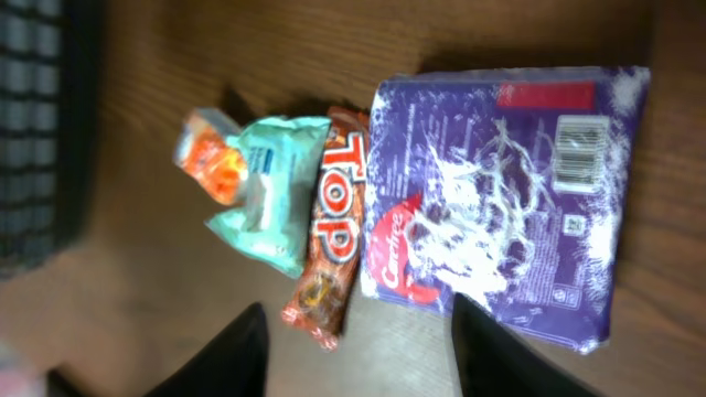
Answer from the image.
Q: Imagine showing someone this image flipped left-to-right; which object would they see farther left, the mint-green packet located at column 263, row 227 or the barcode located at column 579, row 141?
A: The barcode
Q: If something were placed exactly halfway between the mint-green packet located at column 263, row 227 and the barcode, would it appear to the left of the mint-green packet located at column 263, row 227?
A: No
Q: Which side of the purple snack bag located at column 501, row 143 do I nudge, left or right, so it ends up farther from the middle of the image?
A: Left
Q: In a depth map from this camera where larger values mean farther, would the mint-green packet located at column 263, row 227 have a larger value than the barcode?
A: Yes
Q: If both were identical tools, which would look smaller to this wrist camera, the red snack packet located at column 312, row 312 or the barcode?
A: The red snack packet
